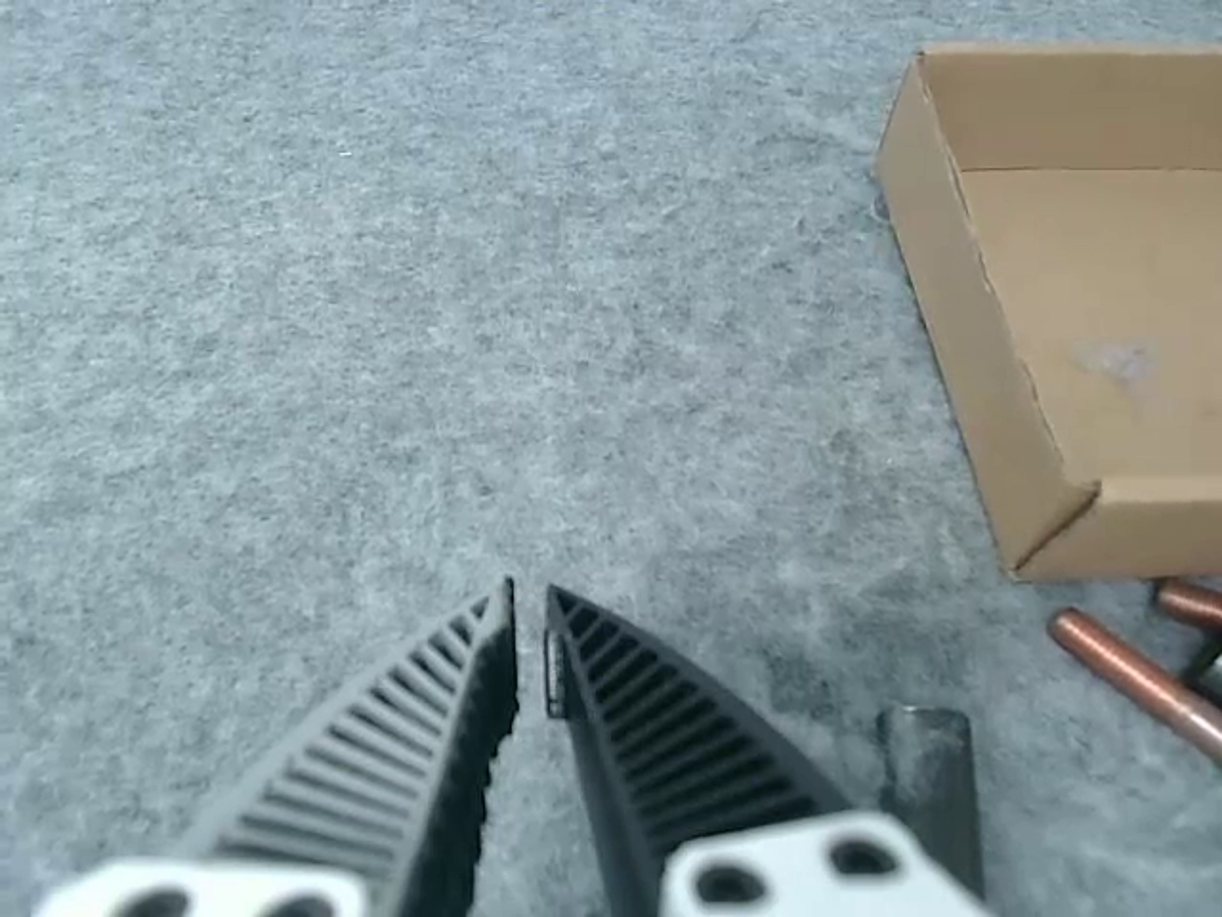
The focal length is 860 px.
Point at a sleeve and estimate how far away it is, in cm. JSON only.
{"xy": [930, 767], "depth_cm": 16.4}
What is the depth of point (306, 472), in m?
0.201
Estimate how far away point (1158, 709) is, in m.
0.170
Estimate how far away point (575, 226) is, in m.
0.237
